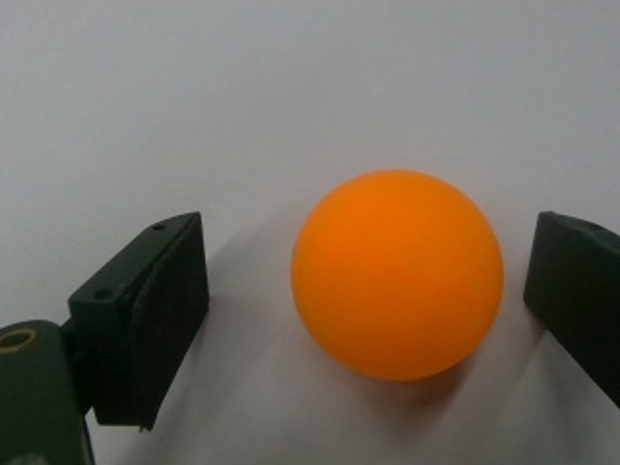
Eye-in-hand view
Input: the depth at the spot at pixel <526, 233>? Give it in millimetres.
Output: 106 mm
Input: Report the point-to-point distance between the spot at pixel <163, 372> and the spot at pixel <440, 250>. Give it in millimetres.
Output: 51 mm
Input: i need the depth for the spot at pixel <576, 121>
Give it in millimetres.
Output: 121 mm
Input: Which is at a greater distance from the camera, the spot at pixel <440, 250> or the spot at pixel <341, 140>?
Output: The spot at pixel <341, 140>
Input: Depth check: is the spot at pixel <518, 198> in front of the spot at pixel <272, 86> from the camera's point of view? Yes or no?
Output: Yes
